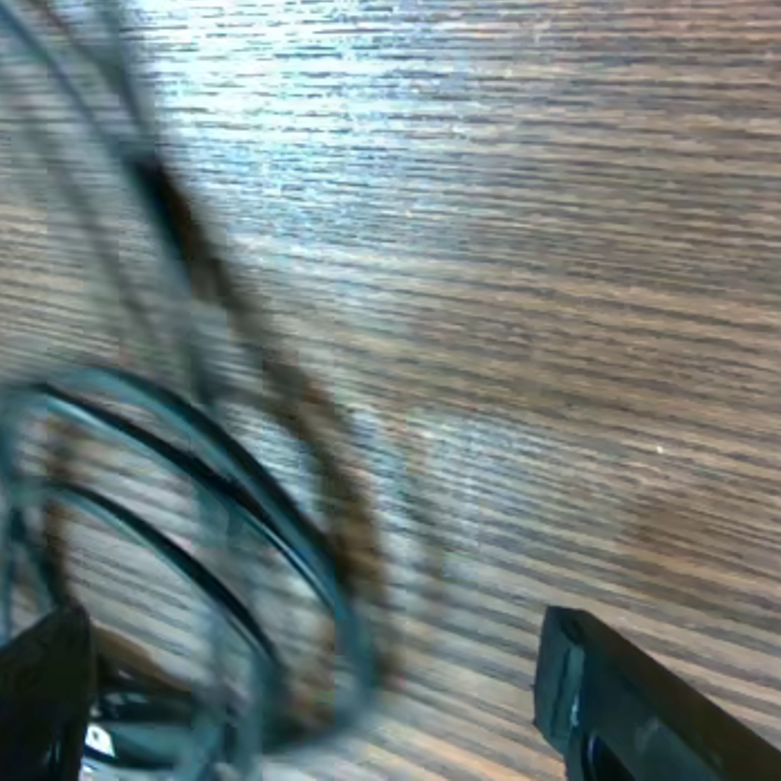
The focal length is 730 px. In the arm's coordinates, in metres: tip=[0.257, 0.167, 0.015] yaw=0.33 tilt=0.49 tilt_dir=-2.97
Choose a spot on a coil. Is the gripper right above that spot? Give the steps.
Coil: pixel (189, 535)
Where the gripper would land: (410, 534)
Gap right in the picture ≈ -0.048 m
Gap up in the picture ≈ -0.015 m
Picture right, in the arm's axes = (cos(yaw), sin(yaw)) = (cos(0.33), sin(0.33)) = (0.946, 0.324)
Picture up, in the arm's axes = (-sin(yaw), cos(yaw)) = (-0.324, 0.946)
Move = gap right × picture right + gap up × picture up = -0.048 × (0.946, 0.324) + (-0.015) × (-0.324, 0.946) = (-0.041, -0.030) m
New position = tip + move = (0.257, 0.167) + (-0.041, -0.030) = (0.216, 0.137) m
Distance to move = √((-0.041)² + (-0.030)²) = 0.051 m
Lined up (within 0.02 m)? 0.051 ≥ 0.02, so no
